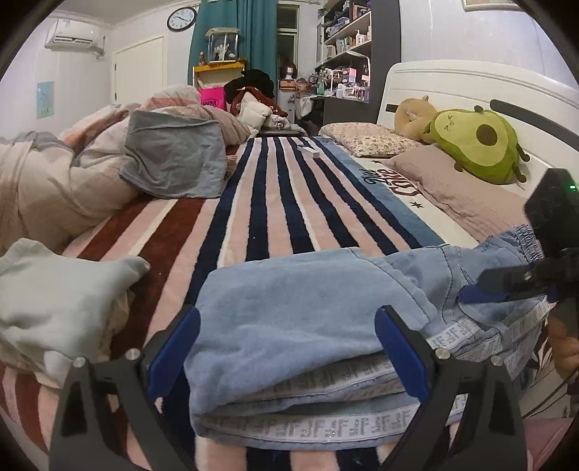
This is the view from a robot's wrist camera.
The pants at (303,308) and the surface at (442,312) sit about 0.140m from each other.
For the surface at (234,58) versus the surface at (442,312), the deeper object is the surface at (234,58).
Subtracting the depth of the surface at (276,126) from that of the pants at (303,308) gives -1.614m.
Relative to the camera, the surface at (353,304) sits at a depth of 0.172m.
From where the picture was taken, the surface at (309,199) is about 0.489m away.
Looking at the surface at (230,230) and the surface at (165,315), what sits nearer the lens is the surface at (165,315).
